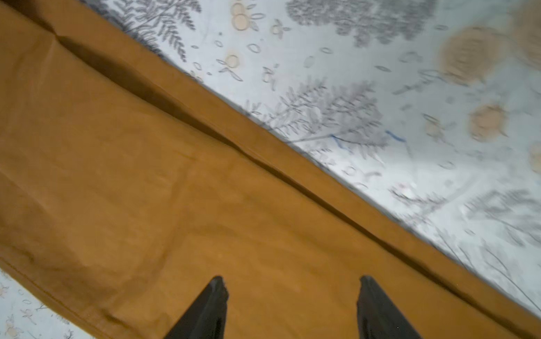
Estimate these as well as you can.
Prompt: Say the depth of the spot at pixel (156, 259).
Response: 20.5 cm

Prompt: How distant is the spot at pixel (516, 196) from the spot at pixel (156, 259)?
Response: 25.9 cm

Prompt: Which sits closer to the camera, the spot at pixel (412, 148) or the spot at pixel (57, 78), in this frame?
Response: the spot at pixel (412, 148)

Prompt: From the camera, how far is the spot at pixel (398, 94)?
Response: 13.8 cm

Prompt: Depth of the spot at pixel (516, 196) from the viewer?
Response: 13.2 cm

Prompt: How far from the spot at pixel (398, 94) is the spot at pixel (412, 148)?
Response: 3.4 cm

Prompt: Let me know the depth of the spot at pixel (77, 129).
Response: 18.8 cm

